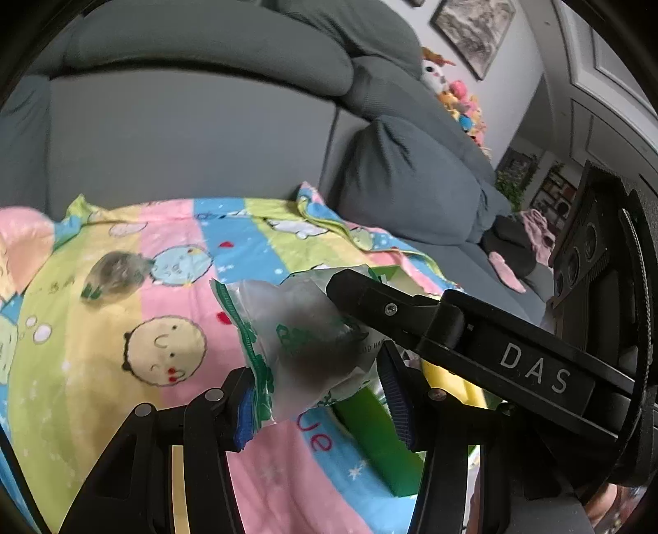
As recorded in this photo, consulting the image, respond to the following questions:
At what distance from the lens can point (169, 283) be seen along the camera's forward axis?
12.34 inches

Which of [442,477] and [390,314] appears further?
[390,314]

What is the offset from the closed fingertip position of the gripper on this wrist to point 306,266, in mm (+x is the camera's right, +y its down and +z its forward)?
(-34, -60, 322)

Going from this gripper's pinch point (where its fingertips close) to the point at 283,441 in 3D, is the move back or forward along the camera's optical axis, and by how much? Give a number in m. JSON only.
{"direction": "forward", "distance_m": 0.079}

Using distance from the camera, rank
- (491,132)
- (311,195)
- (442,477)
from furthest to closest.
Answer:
(491,132)
(311,195)
(442,477)

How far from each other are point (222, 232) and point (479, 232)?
127.8 centimetres

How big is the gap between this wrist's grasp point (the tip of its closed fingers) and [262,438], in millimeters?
153

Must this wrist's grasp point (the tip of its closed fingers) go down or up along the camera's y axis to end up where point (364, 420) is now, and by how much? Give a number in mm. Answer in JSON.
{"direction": "down", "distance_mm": 105}

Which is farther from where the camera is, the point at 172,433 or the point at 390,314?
the point at 390,314

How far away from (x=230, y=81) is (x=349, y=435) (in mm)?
674

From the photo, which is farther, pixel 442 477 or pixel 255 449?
pixel 255 449

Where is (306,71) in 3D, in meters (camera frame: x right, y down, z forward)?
(-0.046, -0.499, 0.452)

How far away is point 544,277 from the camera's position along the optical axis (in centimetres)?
110.1

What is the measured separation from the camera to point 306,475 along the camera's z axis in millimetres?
189

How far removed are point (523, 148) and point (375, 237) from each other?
4.605 metres

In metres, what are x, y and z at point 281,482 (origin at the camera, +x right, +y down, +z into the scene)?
(-0.041, 0.187, 0.176)

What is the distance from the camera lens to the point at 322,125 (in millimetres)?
600

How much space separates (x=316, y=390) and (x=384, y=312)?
2.12 inches

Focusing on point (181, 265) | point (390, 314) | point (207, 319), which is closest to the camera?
point (390, 314)

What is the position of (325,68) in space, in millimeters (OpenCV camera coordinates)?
(-2, -522, 463)

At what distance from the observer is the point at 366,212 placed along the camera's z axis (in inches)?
26.02

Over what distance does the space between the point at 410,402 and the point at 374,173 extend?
2.097 feet

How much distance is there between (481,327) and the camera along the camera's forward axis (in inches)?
2.59

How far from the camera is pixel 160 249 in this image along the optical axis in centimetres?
36.0

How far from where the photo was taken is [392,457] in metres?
0.196

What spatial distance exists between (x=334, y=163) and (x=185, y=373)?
665 mm

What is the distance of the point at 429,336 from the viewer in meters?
0.073
